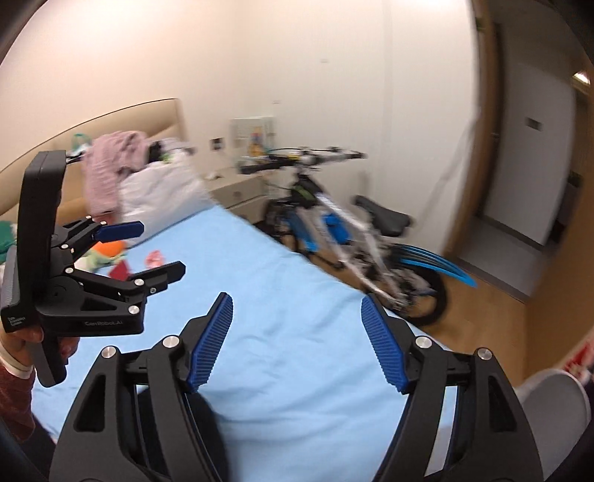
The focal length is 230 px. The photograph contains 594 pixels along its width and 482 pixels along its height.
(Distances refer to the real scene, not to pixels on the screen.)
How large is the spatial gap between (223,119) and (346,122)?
0.992 m

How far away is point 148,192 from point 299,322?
31.53 inches

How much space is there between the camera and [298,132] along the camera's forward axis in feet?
4.307

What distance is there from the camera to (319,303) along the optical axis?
0.581 meters

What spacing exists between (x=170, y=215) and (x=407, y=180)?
1.084m

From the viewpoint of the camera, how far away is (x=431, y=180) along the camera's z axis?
0.859m

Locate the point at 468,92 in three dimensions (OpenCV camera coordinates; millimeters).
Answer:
(665, -571, 554)

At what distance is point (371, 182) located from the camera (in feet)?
3.615

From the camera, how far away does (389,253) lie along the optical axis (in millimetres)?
845

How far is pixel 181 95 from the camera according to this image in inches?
46.46

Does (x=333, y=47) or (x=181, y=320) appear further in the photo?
(x=333, y=47)

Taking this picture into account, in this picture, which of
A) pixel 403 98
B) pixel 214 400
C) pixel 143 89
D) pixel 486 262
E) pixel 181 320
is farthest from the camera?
pixel 486 262

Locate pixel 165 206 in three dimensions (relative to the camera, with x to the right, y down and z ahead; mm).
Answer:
(-574, -147, 874)

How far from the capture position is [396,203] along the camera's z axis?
104.3 centimetres

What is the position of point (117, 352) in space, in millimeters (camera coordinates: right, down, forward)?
(-76, 47, 66)

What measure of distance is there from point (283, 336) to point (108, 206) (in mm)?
803

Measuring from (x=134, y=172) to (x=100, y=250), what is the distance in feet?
1.193

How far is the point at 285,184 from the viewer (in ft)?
5.302

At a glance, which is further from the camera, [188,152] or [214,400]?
[188,152]

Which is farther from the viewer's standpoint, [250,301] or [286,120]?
[286,120]

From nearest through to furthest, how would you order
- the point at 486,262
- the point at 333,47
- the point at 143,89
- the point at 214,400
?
the point at 214,400
the point at 333,47
the point at 143,89
the point at 486,262

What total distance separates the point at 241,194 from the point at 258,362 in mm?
1260

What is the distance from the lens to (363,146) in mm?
1043
